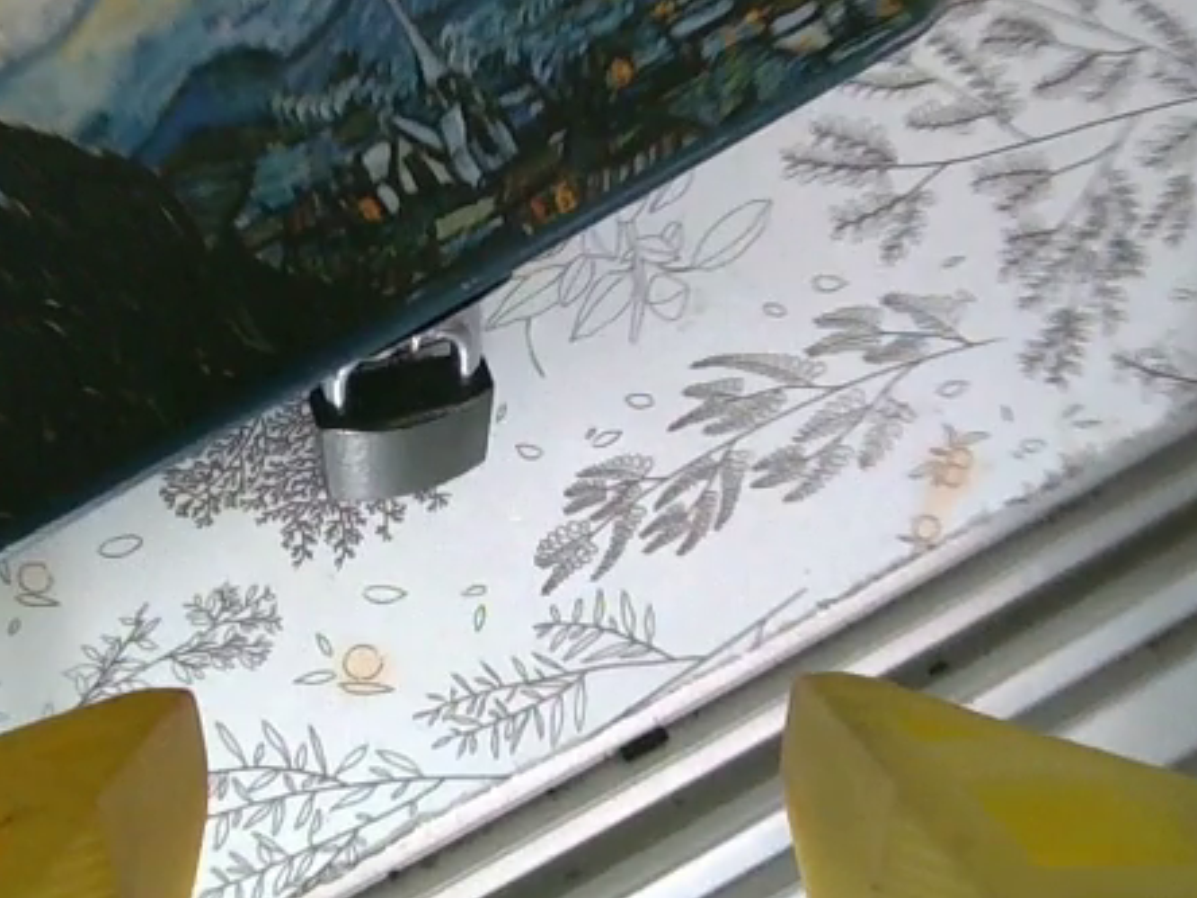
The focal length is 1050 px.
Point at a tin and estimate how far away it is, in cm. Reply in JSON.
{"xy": [281, 25], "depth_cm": 12.4}
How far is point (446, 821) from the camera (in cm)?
21.1
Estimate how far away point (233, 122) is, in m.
0.124
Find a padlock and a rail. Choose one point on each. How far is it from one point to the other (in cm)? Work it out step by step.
Padlock: pixel (405, 438), depth ≈ 18.0 cm
Rail: pixel (1114, 621), depth ≈ 23.5 cm
Difference across the image ≈ 16.3 cm
Depth difference = 23.5 - 18.0 = 5.5 cm
Straight-line distance = √(difference across the image² + depth difference²) = √(16.3² + 5.5²) = 17.2 cm
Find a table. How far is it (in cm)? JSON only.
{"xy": [1114, 217], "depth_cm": 23.1}
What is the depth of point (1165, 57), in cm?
23.1
